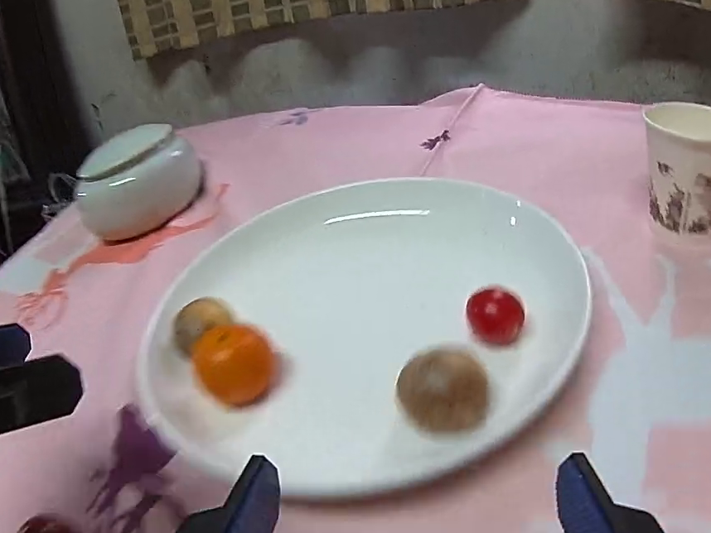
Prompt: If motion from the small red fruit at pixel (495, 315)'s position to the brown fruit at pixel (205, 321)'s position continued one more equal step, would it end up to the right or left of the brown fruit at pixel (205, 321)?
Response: Left

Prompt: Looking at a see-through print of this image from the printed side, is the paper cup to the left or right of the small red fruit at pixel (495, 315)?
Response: Right

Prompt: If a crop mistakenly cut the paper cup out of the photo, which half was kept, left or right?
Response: Left

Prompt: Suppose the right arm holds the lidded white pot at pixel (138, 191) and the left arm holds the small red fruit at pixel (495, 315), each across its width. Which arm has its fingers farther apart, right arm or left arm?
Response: Right arm

